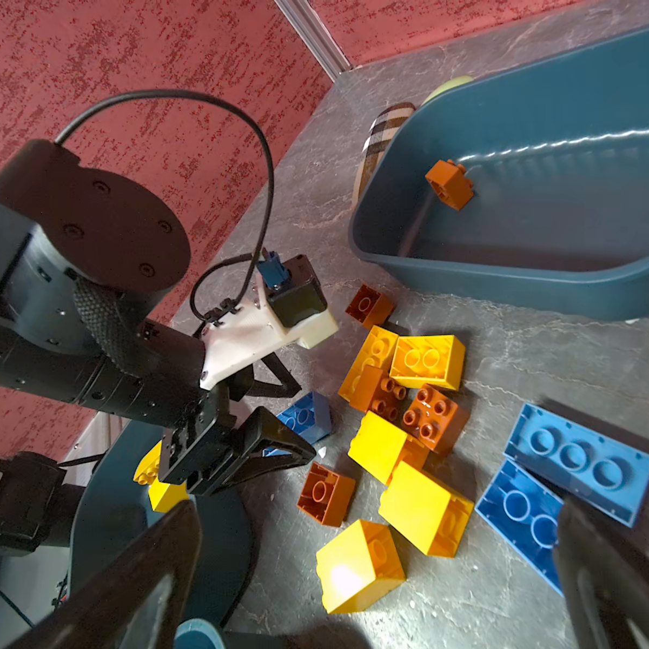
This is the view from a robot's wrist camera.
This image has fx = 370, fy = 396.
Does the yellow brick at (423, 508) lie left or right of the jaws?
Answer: right
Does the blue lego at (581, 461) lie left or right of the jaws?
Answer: right
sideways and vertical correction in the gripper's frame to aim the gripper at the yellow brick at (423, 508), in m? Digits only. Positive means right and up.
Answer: [0.031, -0.094]
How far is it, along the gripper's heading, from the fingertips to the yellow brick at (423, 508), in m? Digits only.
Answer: 0.074
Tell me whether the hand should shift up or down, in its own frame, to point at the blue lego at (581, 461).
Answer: down
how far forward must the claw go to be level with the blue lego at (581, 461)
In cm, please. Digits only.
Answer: 7.2
